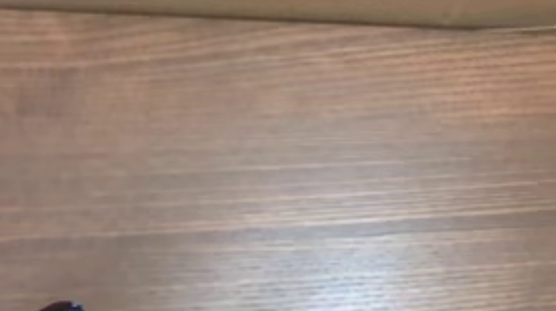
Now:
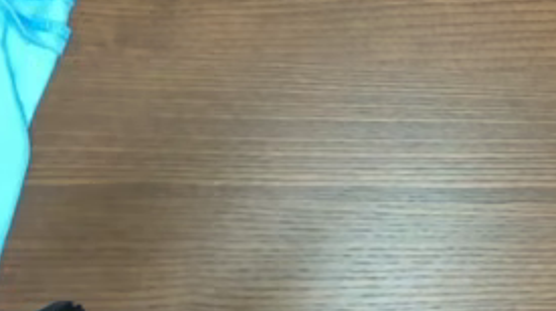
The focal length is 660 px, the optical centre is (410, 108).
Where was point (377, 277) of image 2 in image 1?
[266, 310]
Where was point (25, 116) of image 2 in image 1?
out of view
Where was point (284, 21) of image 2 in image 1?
[174, 85]
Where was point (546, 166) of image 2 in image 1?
[420, 200]
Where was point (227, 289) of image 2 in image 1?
out of view
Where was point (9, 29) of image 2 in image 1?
out of view
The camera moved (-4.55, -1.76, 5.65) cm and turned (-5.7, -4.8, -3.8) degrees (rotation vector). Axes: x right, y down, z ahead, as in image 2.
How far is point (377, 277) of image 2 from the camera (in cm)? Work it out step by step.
Match in image 1: (266, 310)
Lens distortion: small
With the camera's turn undone = (266, 310) rotated by (5.7, 4.8, 3.8) degrees = (315, 230)
Disparity in x = 315 − 377 = -62 px
Pixels from centre = 315 − 410 = -95 px
Depth = (focal length × move right − pixels from centre × move ahead) ÷ disparity = (660 × (-4.55) − (-95) × 5.65) ÷ (-62) = (-3003 − (-536.75)) ÷ (-62) = -2466.25 ÷ (-62) = 39.8 cm
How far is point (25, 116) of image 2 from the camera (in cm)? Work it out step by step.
Match in image 1: out of view, so can't triangulate
Estimated depth ≈ 37.2 cm
